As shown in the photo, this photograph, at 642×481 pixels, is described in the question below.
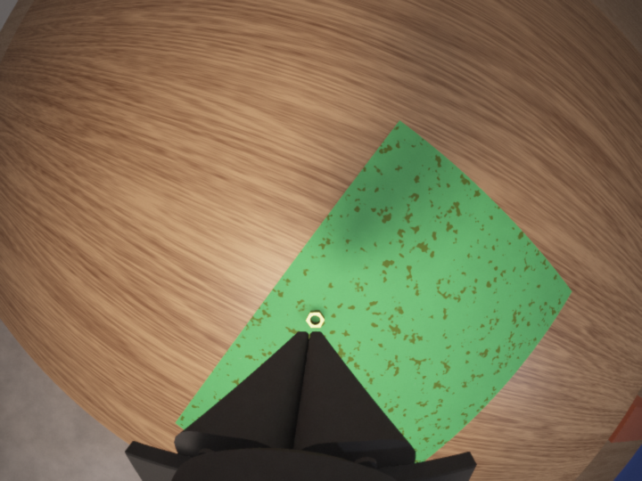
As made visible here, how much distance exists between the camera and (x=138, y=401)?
252mm

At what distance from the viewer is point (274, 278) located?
22.8cm

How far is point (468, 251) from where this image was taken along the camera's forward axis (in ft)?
0.714

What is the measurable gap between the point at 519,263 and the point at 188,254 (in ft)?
0.984

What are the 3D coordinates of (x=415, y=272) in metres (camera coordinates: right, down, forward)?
(0.077, 0.026, 0.221)

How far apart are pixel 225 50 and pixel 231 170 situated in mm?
121

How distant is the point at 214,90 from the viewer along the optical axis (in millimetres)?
216

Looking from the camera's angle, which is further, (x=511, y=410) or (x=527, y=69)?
(x=511, y=410)

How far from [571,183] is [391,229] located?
0.207m

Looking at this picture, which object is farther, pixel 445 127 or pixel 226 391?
pixel 226 391

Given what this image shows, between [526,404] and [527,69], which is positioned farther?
[526,404]

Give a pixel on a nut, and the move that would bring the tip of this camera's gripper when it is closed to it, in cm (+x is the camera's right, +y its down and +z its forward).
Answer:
[311, 322], offset (-0.2, 1.5, 8.6)

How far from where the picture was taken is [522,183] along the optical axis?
0.688 ft

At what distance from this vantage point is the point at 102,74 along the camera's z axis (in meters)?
0.219

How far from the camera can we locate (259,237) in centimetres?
22.6

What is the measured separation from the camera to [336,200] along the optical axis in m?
0.220

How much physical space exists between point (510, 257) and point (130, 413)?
18.27 inches

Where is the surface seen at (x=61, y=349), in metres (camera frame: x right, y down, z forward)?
(-0.364, 0.153, 0.255)
